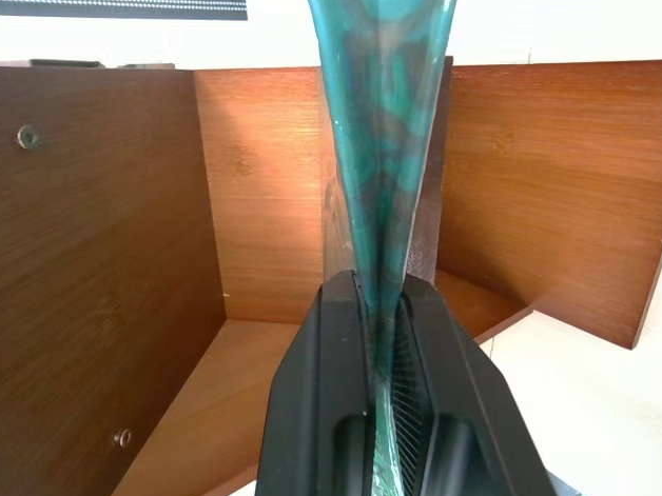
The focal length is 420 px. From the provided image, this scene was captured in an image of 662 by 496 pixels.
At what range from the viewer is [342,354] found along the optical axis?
0.216 feet

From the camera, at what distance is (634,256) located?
0.23 meters

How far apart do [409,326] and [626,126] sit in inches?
8.31

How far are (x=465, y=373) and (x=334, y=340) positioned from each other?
0.02m

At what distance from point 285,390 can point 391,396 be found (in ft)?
0.08

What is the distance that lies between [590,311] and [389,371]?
23.2 centimetres

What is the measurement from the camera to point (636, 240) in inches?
8.78

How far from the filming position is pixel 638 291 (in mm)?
228

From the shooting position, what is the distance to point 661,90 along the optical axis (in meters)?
0.19

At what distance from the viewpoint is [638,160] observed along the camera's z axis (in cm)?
21.2

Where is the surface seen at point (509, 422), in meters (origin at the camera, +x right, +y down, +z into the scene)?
(0.026, 0.026, 0.060)

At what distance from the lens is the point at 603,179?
0.23 meters

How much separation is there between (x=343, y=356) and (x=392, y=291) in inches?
0.65

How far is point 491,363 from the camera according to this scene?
67 millimetres

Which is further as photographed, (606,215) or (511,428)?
(606,215)

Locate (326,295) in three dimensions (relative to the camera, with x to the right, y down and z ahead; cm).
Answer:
(-0.1, 0.9, 7.7)

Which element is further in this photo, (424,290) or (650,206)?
(650,206)

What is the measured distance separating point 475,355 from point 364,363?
19 mm

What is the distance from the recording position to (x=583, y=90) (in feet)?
0.73

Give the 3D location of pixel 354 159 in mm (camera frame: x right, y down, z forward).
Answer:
(4, -15, 71)
